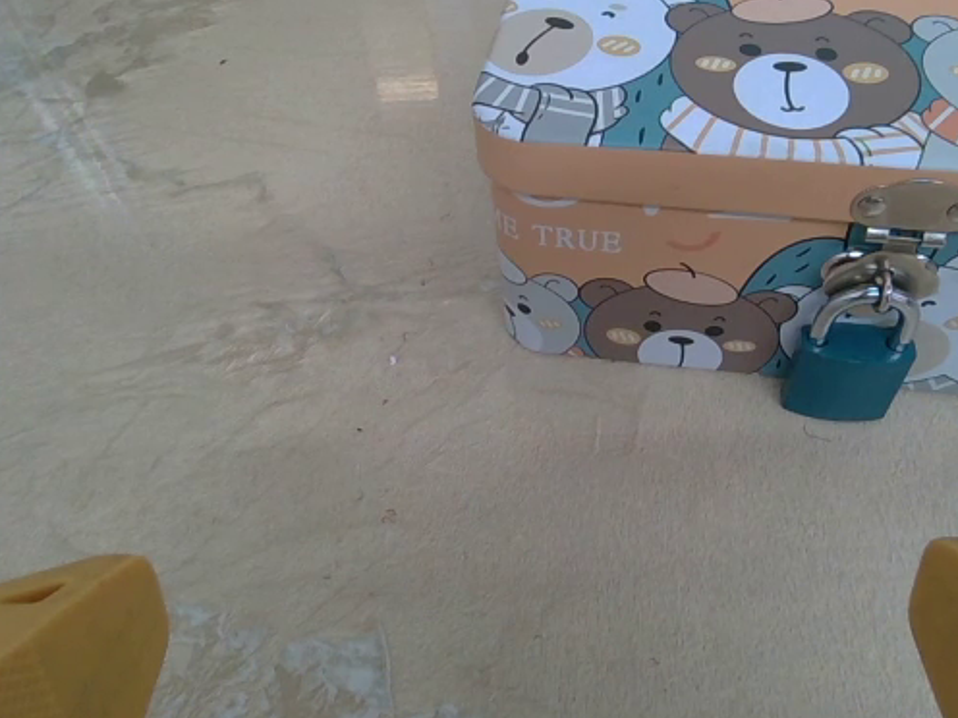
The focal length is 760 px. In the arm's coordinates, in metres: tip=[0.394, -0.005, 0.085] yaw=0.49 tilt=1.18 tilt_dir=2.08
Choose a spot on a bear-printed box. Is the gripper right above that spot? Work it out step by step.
Bear-printed box: at (731, 66)
Going straight down, the gripper lands at: (546, 716)
Offset right in the image: about 0.042 m
Offset up in the image: about 0.104 m
Image right, in the arm's axes = (cos(yaw), sin(yaw)) = (cos(0.49), sin(0.49)) = (0.882, 0.471)
Image up, in the arm's axes = (-sin(yaw), cos(yaw)) = (-0.471, 0.882)
Move = offset right * image right + offset up * image up = 0.042 * (0.882, 0.471) + 0.104 * (-0.471, 0.882) = (-0.012, 0.112) m
Target = tip + move = (0.394, -0.005) + (-0.012, 0.112) = (0.382, 0.107) m
Length of the move = sqrt((-0.012)^2 + 0.112^2) = 0.113 m
Lined up (within 0.02 m)? 0.113 >= 0.02, so no
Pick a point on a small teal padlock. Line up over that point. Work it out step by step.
Small teal padlock: at (850, 367)
Going straight down, the gripper lands at: (546, 716)
Offset right in the image: about 0.070 m
Offset up in the image: about 0.065 m
Image right, in the arm's axes = (cos(yaw), sin(yaw)) = (cos(0.49), sin(0.49)) = (0.882, 0.471)
Image up, in the arm's axes = (-sin(yaw), cos(yaw)) = (-0.471, 0.882)
Move = offset right * image right + offset up * image up = 0.070 * (0.882, 0.471) + 0.065 * (-0.471, 0.882) = (0.031, 0.090) m
Target = tip + move = (0.394, -0.005) + (0.031, 0.090) = (0.425, 0.085) m
Length of the move = sqrt(0.031^2 + 0.090^2) = 0.095 m
Already lined up (within 0.02 m)? 0.095 >= 0.02, so no
